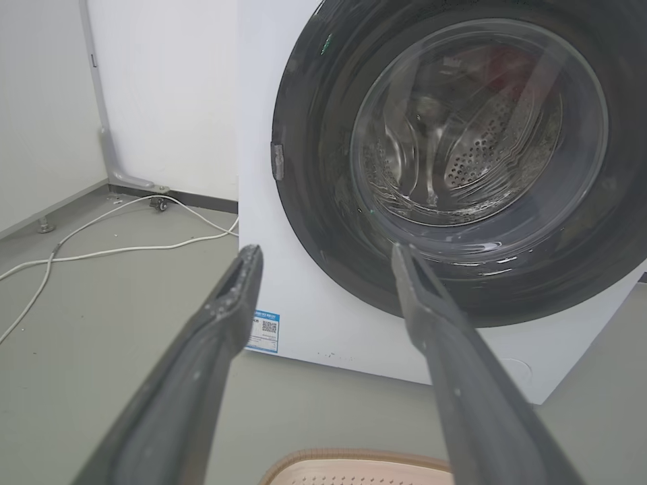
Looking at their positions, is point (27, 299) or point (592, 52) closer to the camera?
point (592, 52)

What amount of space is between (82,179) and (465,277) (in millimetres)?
1188

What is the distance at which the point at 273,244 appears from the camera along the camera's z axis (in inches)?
20.93

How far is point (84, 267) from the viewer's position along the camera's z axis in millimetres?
916

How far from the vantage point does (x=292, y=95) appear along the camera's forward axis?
382mm

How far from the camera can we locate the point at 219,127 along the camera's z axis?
1.054 metres

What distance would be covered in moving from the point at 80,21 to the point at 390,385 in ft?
4.094

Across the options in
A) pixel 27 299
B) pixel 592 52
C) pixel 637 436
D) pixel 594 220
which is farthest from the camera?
pixel 27 299

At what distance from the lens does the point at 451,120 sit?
1.432 ft

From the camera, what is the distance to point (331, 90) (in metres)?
0.378

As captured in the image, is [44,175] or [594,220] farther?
[44,175]

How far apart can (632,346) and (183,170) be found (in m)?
1.454

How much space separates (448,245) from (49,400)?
29.13 inches

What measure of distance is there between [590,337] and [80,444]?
85.6 centimetres

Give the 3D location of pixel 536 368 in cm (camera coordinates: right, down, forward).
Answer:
(39.0, 23.0, 58.5)

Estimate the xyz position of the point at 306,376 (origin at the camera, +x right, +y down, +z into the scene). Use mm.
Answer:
(-32, 272, 682)

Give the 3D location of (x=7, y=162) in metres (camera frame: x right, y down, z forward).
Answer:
(-0.804, -0.203, 0.832)

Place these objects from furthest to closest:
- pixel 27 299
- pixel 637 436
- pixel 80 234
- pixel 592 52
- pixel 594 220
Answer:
pixel 80 234 → pixel 27 299 → pixel 637 436 → pixel 594 220 → pixel 592 52

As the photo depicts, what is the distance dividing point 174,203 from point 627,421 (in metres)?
1.437

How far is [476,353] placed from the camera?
6.3 centimetres

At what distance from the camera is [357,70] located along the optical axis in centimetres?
36.7

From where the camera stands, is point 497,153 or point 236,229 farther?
point 236,229

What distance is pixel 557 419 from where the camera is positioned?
2.073ft
